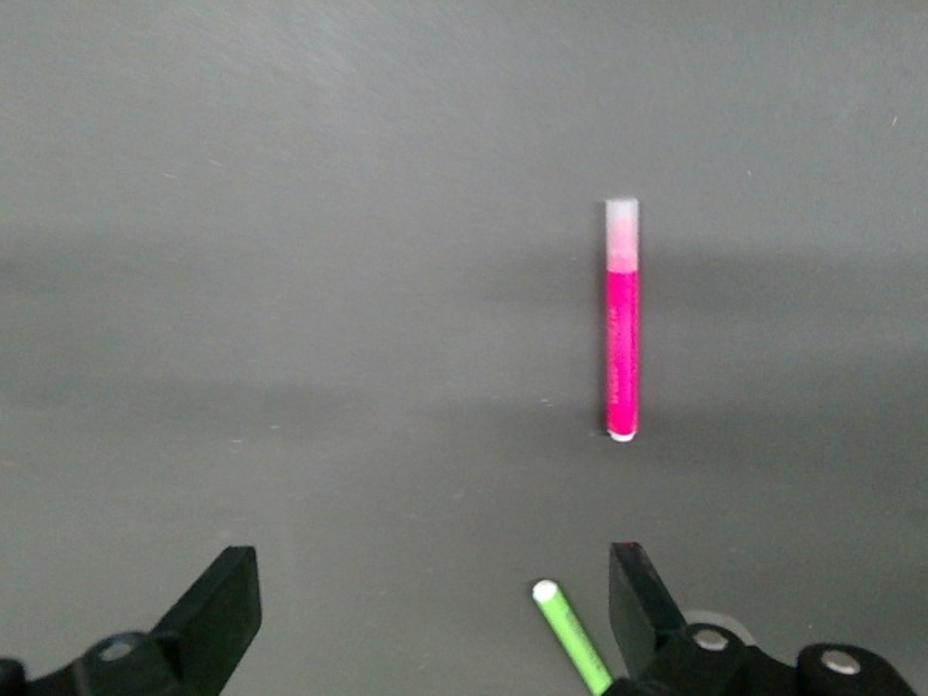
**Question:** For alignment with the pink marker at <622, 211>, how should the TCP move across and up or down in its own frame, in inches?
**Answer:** right by 3.3 in / up by 4.9 in

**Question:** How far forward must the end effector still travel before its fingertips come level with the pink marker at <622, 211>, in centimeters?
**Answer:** approximately 15.2 cm

